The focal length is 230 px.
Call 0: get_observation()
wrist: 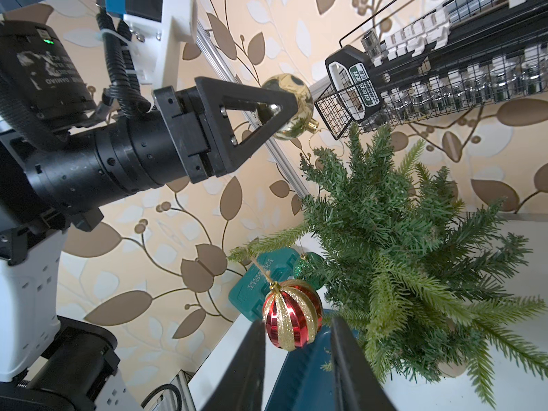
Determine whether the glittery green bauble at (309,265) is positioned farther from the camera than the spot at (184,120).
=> yes
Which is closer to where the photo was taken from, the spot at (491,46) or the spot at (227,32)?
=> the spot at (491,46)
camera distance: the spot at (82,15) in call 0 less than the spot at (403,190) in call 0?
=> no
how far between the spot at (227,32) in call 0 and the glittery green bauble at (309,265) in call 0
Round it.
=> about 30 in
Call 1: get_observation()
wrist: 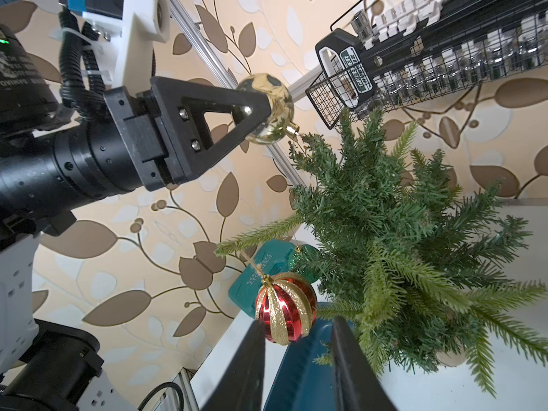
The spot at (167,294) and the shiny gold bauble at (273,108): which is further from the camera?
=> the spot at (167,294)
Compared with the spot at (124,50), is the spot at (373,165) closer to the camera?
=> no
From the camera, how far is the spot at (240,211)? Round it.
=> about 35 in
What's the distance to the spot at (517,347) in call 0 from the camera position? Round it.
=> about 8 in
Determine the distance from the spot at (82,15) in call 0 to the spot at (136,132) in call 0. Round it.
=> about 30 in
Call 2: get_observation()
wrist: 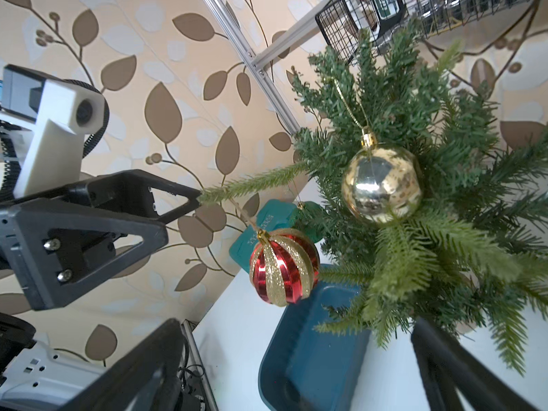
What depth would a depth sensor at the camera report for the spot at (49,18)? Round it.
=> about 23 in
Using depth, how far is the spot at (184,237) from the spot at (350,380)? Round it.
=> about 24 in
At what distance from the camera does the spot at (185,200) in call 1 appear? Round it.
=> about 31 in
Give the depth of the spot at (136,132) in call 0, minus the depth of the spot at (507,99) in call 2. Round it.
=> -7 in
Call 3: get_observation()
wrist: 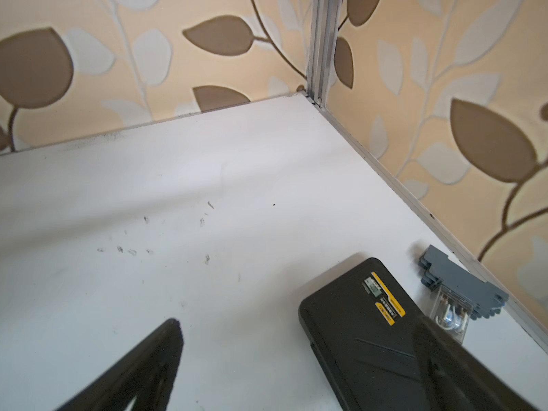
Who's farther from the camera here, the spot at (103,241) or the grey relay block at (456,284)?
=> the spot at (103,241)
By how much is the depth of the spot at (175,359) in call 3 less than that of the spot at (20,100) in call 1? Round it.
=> 4 in
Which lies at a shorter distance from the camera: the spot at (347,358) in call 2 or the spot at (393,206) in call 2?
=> the spot at (393,206) in call 2
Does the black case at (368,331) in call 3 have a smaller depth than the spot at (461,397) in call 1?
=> yes
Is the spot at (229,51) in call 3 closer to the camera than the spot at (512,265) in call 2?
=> no
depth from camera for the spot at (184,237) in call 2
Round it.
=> about 31 in
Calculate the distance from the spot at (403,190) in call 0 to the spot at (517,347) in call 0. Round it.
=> about 7 in
